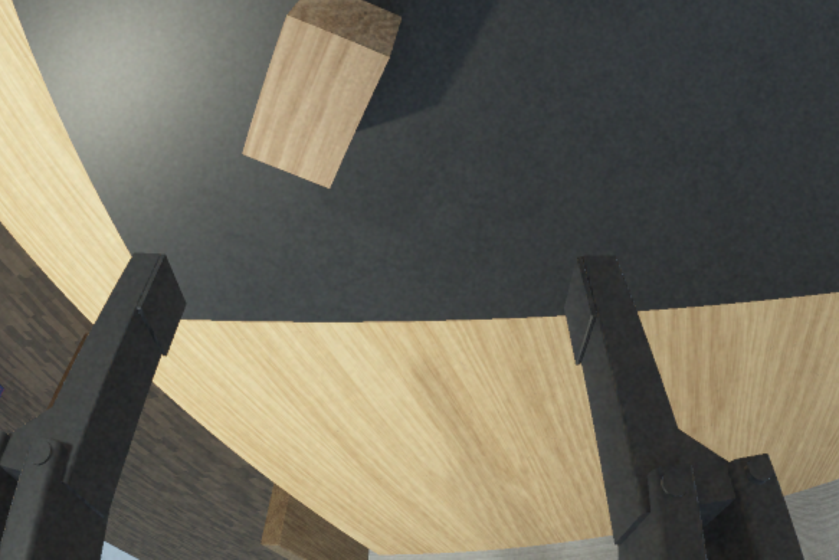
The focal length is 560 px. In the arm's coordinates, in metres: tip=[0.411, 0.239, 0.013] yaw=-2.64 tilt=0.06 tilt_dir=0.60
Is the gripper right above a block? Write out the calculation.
Block: at (320, 82)
Going straight down, the gripper lands at: (404, 90)
Offset right in the image ≈ -0.019 m
Offset up in the image ≈ 0.019 m
Image right, in the arm's axes = (cos(yaw), sin(yaw)) = (cos(-2.64), sin(-2.64)) = (-0.877, -0.481)
Image up, in the arm's axes = (-sin(yaw), cos(yaw)) = (0.481, -0.877)
Move = offset right × image right + offset up × image up = -0.019 × (-0.877, -0.481) + 0.019 × (0.481, -0.877) = (0.026, -0.008) m
Target = tip + move = (0.411, 0.239) + (0.026, -0.008) = (0.437, 0.231) m
Length of the move = √(0.026² + (-0.008)²) = 0.027 m
Lined up (within 0.02 m)? 0.027 ≥ 0.02, so no
